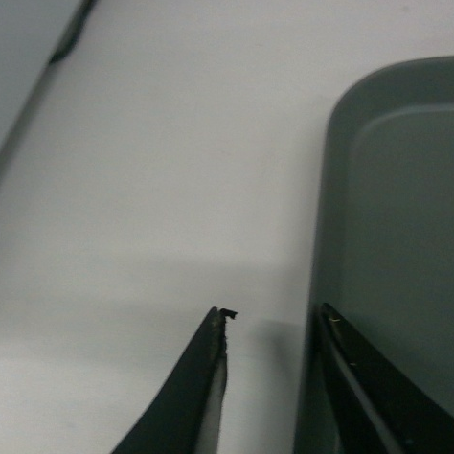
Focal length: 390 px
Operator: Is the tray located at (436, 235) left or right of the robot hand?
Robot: right
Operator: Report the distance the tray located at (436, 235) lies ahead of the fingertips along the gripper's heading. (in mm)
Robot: 24
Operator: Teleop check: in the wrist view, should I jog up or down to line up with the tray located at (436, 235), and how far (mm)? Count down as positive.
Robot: -11
